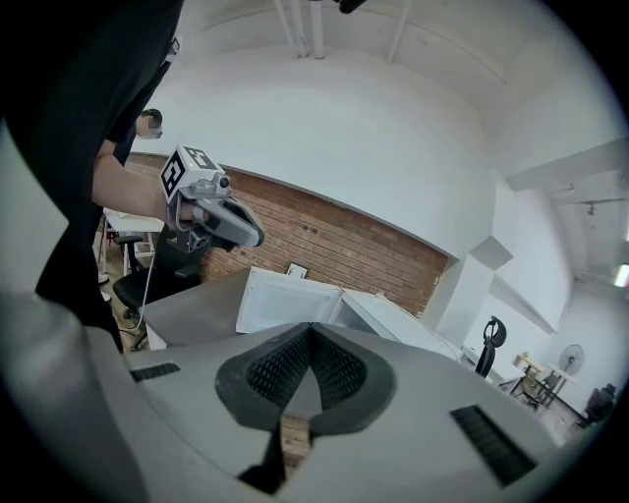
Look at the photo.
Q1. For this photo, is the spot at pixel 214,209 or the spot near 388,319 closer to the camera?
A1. The spot at pixel 214,209 is the nearer one.

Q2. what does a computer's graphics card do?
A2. it handles the work of drawing images and video for the screen.

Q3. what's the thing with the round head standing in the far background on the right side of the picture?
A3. it looks like a standing fan.

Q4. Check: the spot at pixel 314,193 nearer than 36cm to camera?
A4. no

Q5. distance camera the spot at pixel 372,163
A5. Looks like 82.5cm.

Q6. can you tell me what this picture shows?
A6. it's a fisheye view over a grey gripper in a white room with a strip of brick wall, where a person in dark clothes is holding a gripper-like device with black and white square markers on it.

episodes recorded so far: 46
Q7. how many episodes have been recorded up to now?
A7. 46 episodes have been recorded so far.

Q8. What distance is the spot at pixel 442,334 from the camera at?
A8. I'd say 82.0cm.

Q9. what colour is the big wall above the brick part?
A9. it's white.

